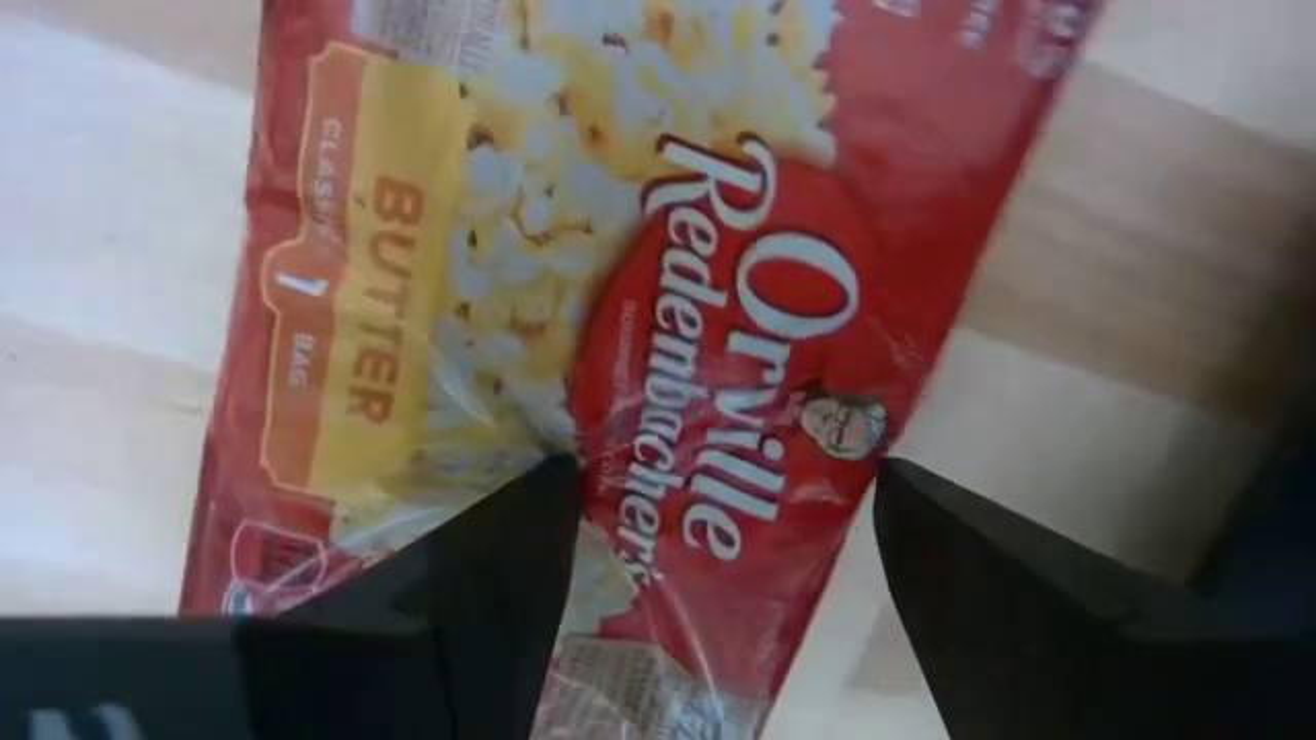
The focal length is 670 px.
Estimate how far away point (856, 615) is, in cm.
11.8
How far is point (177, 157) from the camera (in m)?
0.089
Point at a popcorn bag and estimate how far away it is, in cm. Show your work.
Pixel: (624, 208)
Opposite edges: (238, 287), (922, 383)
Size in pixels = sqrt((922 - 238)**2 + (383 - 287)**2) = 691 px
Actual size ~ 8.8 cm
Depth = focal length * actual size / size in pixels = 670 * 8.8 / 691 = 8.5 cm
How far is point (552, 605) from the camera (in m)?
0.088
